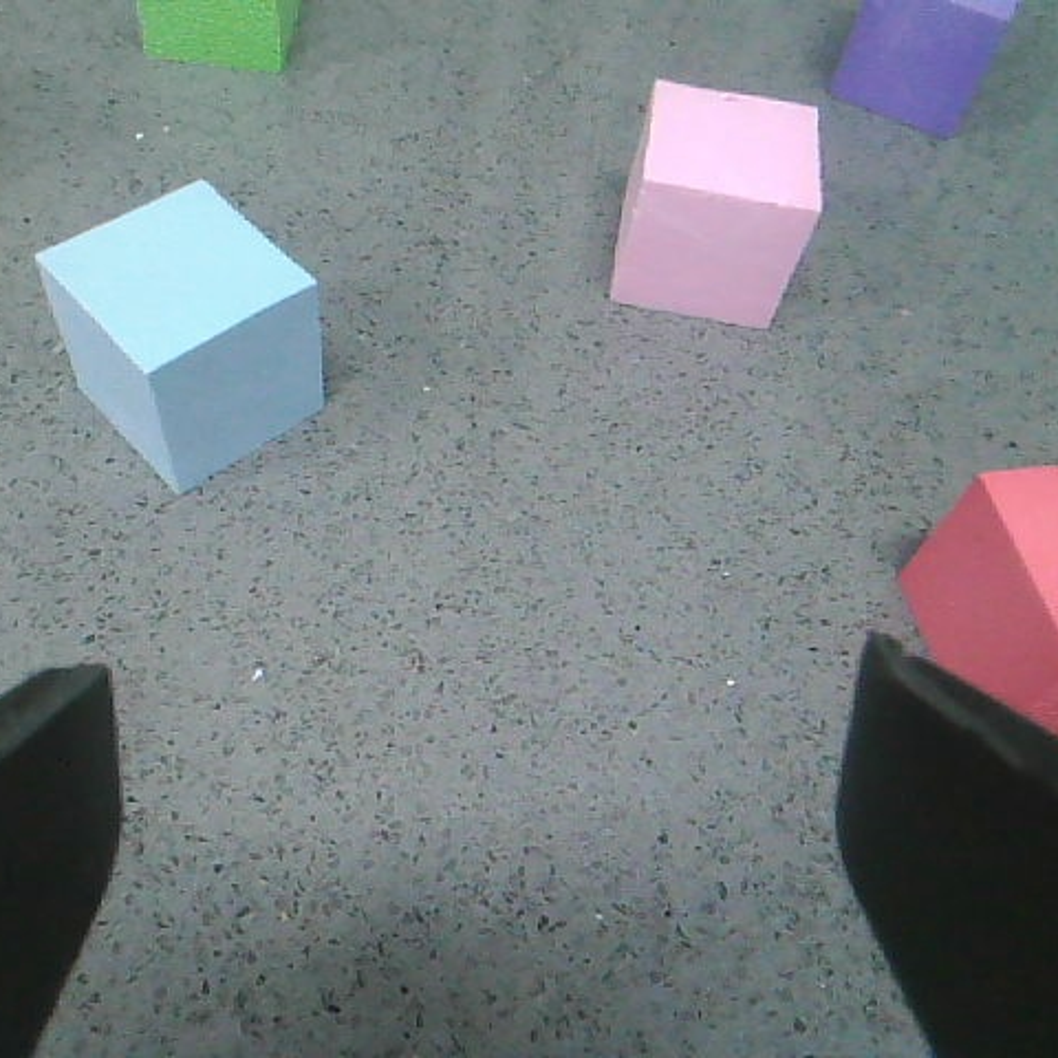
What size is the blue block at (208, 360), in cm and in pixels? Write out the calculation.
Real size ≈ 8.4 cm
Edges: (140, 208), (251, 453)
Apparent size = √((251 - 140)² + (453 - 208)²) = 269 px
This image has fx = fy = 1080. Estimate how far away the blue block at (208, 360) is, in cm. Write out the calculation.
Depth = focal length × real size / apparent size = 1080 × 8.4 / 269 = 33.7 cm
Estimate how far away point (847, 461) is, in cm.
38.4
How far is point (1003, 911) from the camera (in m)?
0.079
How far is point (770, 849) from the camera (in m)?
0.300
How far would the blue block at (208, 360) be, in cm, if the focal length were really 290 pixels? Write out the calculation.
Depth = focal length × real size / apparent size = 290 × 8.4 / 269 = 9.1 cm
